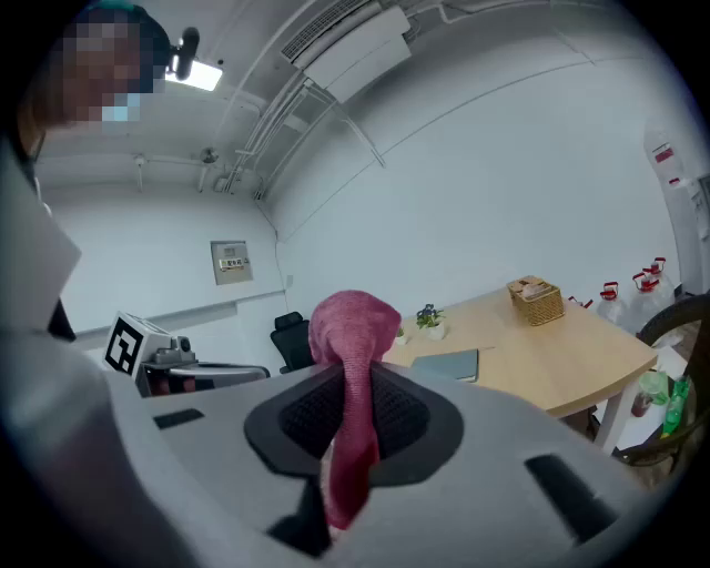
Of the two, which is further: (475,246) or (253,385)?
(475,246)

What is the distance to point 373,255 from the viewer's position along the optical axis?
151.5 cm

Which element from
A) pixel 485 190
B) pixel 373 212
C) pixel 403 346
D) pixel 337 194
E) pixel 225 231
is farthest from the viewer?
pixel 225 231

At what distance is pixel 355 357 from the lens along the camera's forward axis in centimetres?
9.8

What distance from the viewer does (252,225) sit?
2210 mm

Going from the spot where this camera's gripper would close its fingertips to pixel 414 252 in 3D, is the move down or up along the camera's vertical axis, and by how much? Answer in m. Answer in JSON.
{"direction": "up", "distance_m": 0.265}

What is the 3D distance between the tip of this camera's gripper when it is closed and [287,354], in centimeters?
203.1

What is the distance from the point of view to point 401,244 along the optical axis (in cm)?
134.9

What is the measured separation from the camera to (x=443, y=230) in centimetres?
114.0

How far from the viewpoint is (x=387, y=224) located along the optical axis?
1.396 metres

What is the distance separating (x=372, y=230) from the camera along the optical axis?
4.890ft

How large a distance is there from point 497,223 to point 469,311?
25.77 inches

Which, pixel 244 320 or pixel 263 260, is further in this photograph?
pixel 263 260

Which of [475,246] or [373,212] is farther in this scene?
[373,212]

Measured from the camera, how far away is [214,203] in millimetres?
1812

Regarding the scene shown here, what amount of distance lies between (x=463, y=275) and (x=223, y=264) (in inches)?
99.24

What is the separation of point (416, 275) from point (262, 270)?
1989 mm

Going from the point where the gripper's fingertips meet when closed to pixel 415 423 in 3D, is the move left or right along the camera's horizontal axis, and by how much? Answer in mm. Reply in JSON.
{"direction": "right", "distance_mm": 33}

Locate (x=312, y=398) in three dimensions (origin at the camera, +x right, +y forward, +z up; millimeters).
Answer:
(-20, 66, -56)

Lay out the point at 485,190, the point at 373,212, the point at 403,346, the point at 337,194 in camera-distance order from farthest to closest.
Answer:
the point at 337,194 → the point at 373,212 → the point at 485,190 → the point at 403,346

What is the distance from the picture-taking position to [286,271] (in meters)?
2.334

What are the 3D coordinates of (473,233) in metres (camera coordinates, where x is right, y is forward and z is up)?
(0.834, 1.017, 0.320)

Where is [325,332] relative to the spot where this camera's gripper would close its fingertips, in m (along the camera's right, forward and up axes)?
(-0.014, 0.006, 0.015)

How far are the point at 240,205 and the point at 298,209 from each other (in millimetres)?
1032

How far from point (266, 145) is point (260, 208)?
1.025m

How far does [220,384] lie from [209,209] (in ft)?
8.787

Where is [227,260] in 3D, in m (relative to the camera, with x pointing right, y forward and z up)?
(-1.627, 1.814, 0.235)
